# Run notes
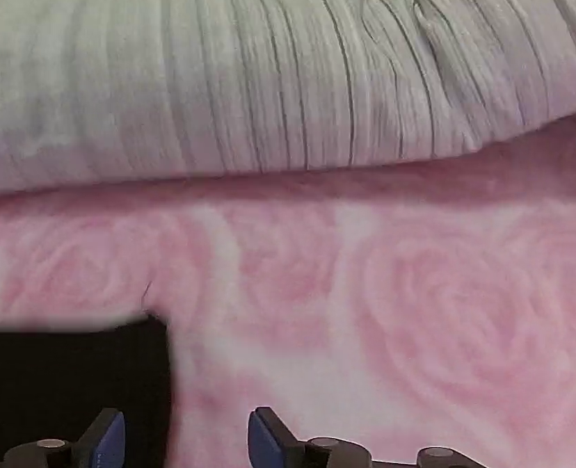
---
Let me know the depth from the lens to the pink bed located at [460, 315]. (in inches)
10.0 inches
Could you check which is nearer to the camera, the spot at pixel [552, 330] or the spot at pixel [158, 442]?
the spot at pixel [158, 442]
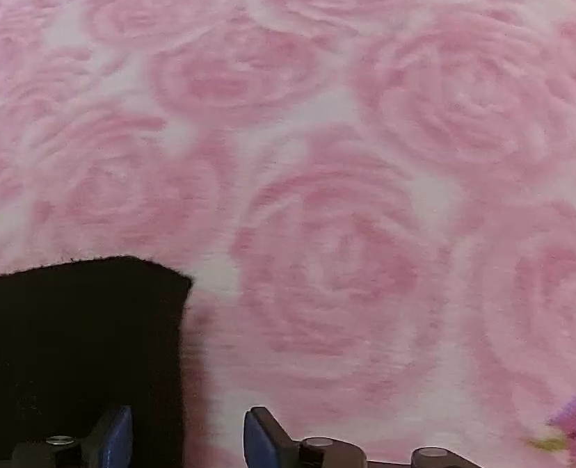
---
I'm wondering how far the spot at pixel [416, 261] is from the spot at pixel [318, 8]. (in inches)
7.2 inches
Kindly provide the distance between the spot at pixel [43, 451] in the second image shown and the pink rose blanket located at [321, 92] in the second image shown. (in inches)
9.1 inches
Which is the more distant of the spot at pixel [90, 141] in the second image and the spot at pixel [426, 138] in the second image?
the spot at pixel [90, 141] in the second image
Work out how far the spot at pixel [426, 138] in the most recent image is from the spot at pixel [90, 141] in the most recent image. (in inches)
7.4 inches
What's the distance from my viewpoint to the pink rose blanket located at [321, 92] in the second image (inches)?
10.7 inches
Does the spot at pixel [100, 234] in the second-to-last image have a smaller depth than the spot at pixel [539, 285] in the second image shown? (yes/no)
no
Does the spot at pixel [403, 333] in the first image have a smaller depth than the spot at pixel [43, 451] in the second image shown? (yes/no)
no
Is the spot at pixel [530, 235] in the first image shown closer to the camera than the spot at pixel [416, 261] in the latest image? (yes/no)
no
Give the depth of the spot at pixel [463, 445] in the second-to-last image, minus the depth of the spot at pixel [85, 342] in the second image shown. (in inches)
1.7 inches
